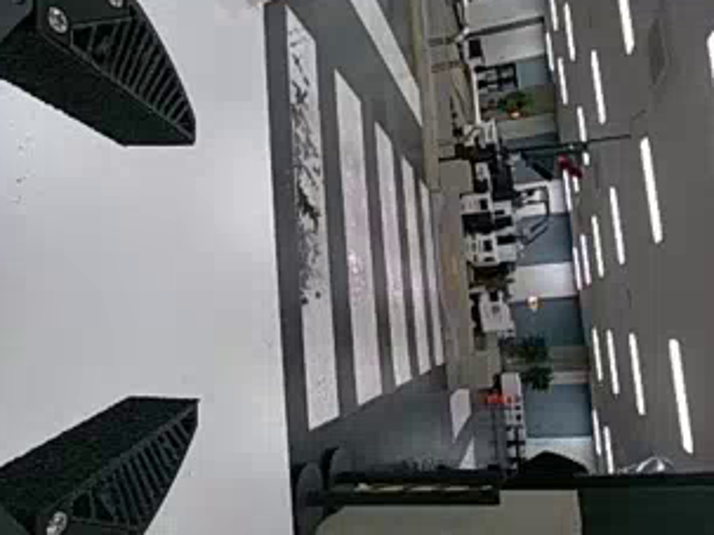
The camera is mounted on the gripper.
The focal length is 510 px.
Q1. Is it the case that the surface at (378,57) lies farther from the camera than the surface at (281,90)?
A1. Yes.

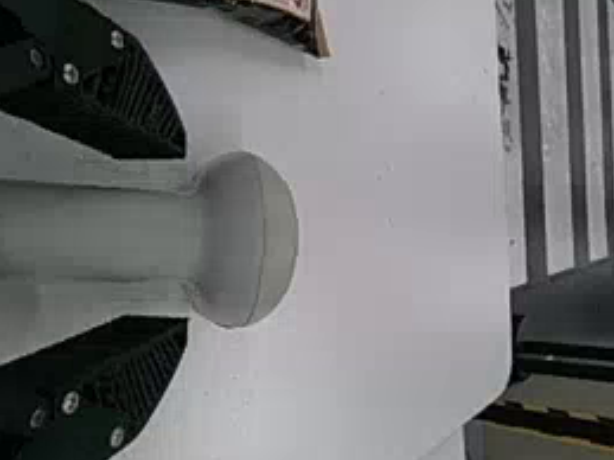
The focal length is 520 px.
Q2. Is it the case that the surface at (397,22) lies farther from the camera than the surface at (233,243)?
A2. Yes.

